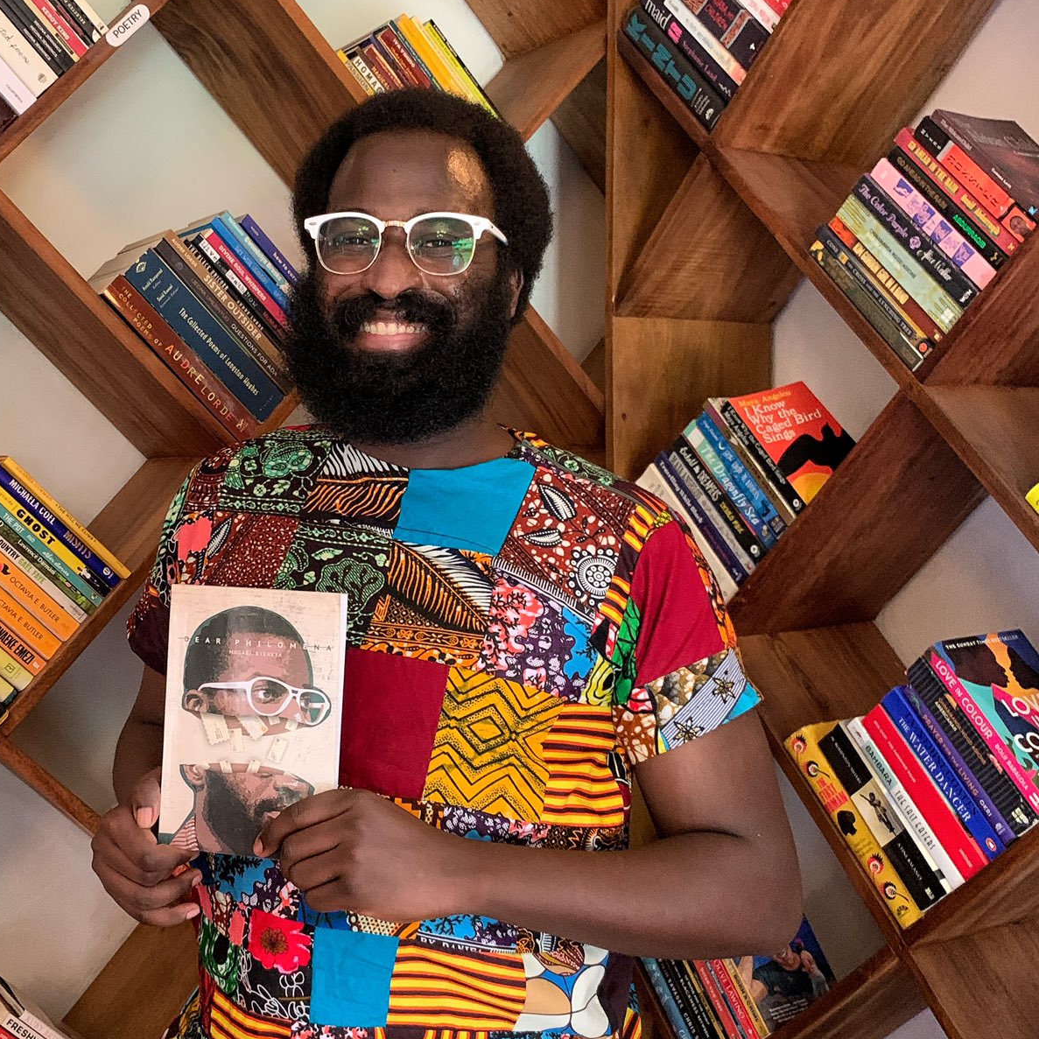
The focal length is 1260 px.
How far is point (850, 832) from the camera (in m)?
1.573
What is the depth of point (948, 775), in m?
1.471
